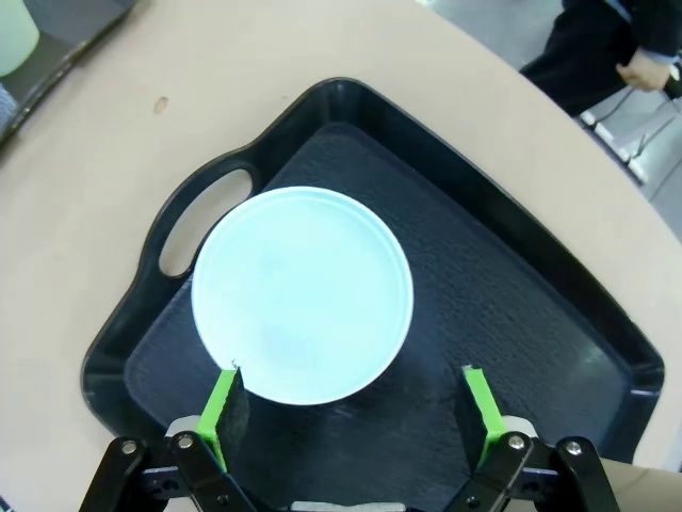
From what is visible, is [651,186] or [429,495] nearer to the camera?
[429,495]

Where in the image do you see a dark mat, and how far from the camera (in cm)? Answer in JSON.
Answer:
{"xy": [512, 289], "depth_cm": 26.9}

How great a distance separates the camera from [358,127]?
273 mm

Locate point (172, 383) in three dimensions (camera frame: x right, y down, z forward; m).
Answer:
(-0.113, 0.076, 0.225)

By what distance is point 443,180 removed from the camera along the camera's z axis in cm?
26.9

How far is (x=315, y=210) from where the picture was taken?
19.9 cm

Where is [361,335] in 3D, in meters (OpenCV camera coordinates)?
(0.008, 0.035, 0.192)

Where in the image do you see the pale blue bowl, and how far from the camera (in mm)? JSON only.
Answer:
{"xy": [301, 293], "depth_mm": 191}

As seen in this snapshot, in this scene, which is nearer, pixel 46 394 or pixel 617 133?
pixel 46 394

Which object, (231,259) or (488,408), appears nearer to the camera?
(488,408)

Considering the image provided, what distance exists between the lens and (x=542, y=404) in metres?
0.26

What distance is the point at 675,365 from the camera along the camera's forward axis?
11.41 inches

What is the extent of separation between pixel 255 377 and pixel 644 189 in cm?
185.8

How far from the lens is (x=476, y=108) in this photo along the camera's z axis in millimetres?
297

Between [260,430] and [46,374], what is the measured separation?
16.6cm

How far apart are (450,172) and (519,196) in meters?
0.07

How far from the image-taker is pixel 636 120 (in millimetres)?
1415

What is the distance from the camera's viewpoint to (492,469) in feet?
0.26

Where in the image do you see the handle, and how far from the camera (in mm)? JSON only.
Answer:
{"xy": [204, 219], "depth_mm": 248}

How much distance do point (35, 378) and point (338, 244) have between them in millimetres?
245
